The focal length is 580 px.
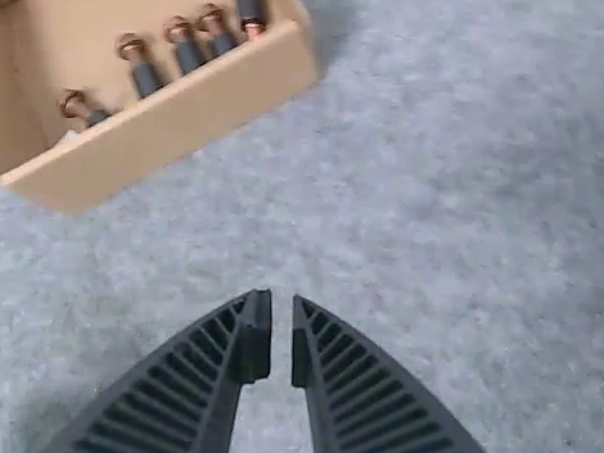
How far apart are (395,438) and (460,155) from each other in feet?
0.884

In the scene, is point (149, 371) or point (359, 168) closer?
point (149, 371)

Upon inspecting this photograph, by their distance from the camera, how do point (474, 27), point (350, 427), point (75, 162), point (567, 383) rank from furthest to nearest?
point (474, 27) > point (75, 162) > point (567, 383) > point (350, 427)

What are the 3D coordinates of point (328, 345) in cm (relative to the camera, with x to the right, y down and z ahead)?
(0.5, 2.3, 11.3)

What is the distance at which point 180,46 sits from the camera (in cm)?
37.4

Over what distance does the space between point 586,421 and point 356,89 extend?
22.6 cm

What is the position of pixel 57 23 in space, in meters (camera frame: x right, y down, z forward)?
(-0.175, -0.145, 0.419)

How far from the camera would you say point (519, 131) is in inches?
13.07

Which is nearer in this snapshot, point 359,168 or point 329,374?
point 329,374

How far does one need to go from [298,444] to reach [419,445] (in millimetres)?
249

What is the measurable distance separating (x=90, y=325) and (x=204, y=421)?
294 mm

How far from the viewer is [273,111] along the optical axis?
369mm

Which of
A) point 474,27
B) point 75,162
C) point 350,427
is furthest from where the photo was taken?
point 474,27

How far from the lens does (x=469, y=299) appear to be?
1.044ft

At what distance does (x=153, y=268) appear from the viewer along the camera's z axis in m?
0.362

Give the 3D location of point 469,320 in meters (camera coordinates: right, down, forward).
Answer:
(0.092, 0.051, 0.316)

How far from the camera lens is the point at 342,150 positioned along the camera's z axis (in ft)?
1.159

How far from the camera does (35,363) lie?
0.364 metres

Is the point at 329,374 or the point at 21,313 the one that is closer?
the point at 329,374

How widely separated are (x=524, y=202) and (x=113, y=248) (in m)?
0.251

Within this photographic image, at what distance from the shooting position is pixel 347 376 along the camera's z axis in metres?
0.105

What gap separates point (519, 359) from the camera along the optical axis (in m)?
0.307

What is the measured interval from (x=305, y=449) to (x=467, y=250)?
0.465 ft
